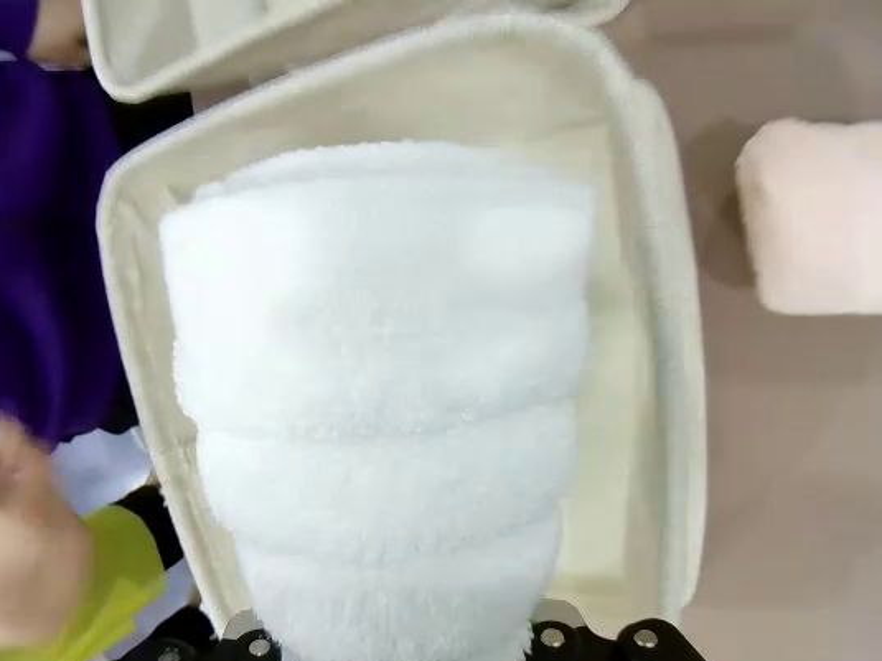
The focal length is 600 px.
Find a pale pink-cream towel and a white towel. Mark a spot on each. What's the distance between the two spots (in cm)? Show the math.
Pale pink-cream towel: at (828, 190), depth ≈ 15.2 cm
White towel: at (378, 300), depth ≈ 7.2 cm
Difference across the image ≈ 15.9 cm
Depth difference = 15.2 - 7.2 = 8.0 cm
Straight-line distance = √(difference across the image² + depth difference²) = √(15.9² + 8.0²) = 17.8 cm
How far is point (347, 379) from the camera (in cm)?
7.5
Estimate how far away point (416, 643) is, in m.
0.09
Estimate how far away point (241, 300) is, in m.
0.07
